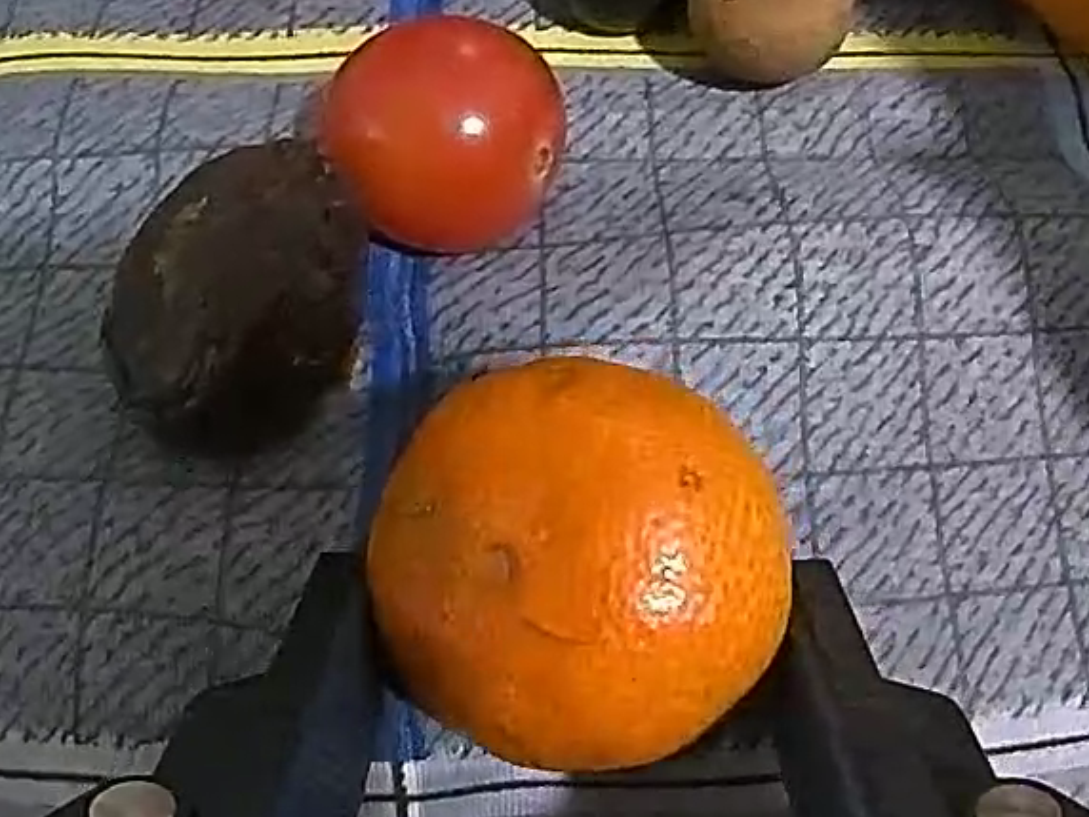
Input: Set the gripper width for the dark passion fruit at (233, 296): how wide is it, in centimeters?
Output: ~3.4 centimetres
Input: Find the distance between the mandarin at (579, 558) and the cherry tomato at (444, 132). (in centimeters)
Output: ~6.1 centimetres
Input: which is deeper the cherry tomato at (444, 132) or the mandarin at (579, 558)
Output: the cherry tomato
